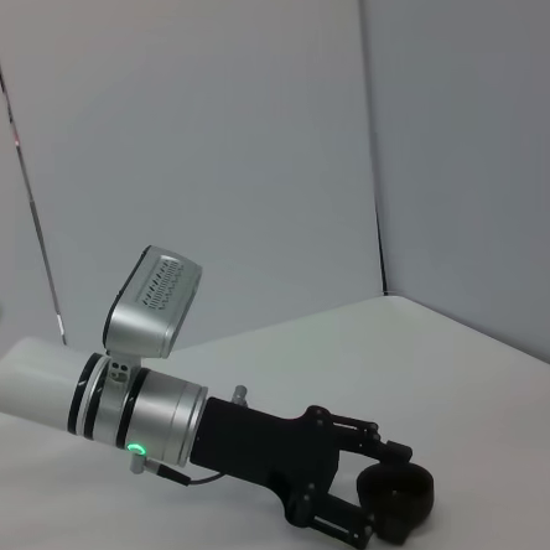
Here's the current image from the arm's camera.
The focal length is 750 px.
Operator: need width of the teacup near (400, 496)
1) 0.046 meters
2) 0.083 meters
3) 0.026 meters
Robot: 1
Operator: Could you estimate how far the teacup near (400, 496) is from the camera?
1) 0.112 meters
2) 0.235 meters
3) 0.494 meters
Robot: 3
